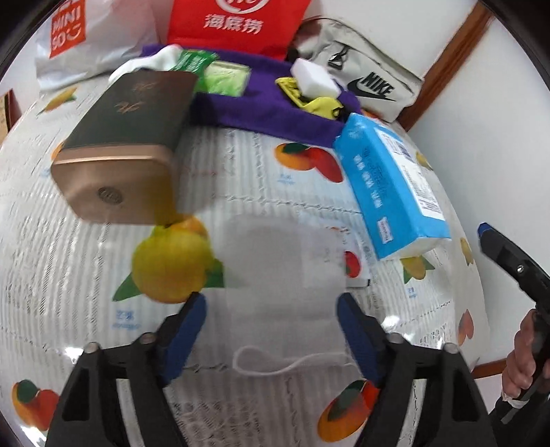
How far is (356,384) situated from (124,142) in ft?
0.70

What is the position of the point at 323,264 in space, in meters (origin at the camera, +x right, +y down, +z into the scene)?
(0.038, 0.031, 0.159)

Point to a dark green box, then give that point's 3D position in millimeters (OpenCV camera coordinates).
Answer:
(125, 137), at (-76, -46, 83)

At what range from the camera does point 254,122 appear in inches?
7.93

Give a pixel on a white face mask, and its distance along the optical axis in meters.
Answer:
(284,272), 0.145 meters

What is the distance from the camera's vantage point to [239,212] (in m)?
0.16

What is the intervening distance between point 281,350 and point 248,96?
11.32 inches

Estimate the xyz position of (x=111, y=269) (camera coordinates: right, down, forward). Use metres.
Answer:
(-0.104, 0.027, 0.103)

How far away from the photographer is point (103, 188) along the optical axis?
8.9 centimetres

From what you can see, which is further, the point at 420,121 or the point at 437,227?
the point at 420,121

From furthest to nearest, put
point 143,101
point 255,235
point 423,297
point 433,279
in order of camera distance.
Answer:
point 433,279 → point 423,297 → point 255,235 → point 143,101

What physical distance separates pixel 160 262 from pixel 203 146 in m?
0.12

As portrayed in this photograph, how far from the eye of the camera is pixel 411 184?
170 mm

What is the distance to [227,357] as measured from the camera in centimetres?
10.3

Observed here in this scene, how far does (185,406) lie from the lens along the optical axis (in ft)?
0.26

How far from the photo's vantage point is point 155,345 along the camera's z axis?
5.9 cm

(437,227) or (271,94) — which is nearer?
(437,227)

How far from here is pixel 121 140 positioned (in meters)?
0.08

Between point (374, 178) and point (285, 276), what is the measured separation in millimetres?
129
